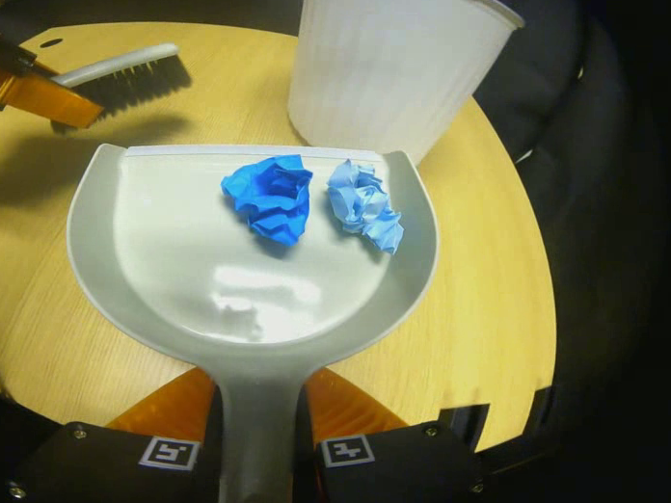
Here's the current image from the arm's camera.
**How much further from the lens than the spot at pixel (198,443) is the spot at pixel (129,167)? Use a full sentence.**
Taking the spot at pixel (198,443) as the reference, the spot at pixel (129,167) is farther away by 8.7 cm.

**How much further from the lens than the spot at pixel (108,436) is the garbage bin @ (392,59)? Use a full sentence.**
Taking the spot at pixel (108,436) as the reference, the garbage bin @ (392,59) is farther away by 9.1 cm.

**How much further from the lens than the spot at pixel (198,334) is the spot at pixel (190,164)? Use a full sentence.**
Taking the spot at pixel (198,334) as the reference, the spot at pixel (190,164) is farther away by 2.7 cm.

